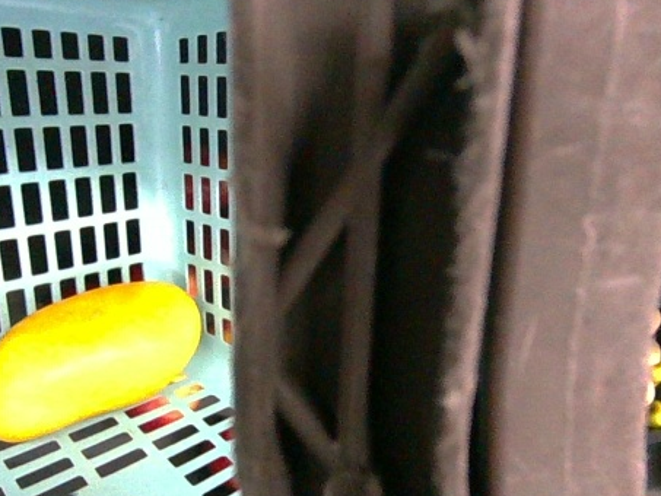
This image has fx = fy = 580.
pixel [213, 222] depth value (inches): 12.6
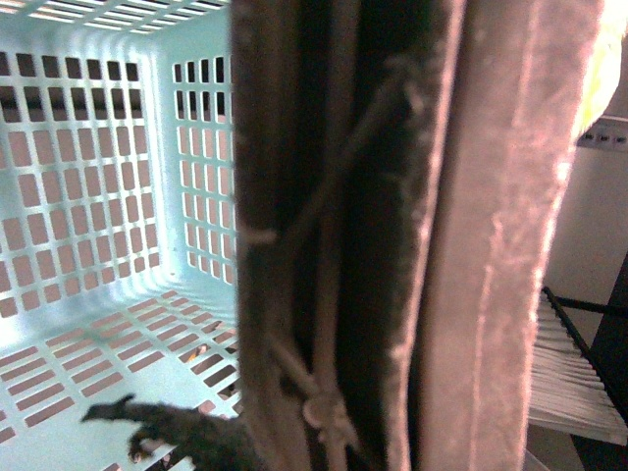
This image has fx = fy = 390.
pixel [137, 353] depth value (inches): 10.9
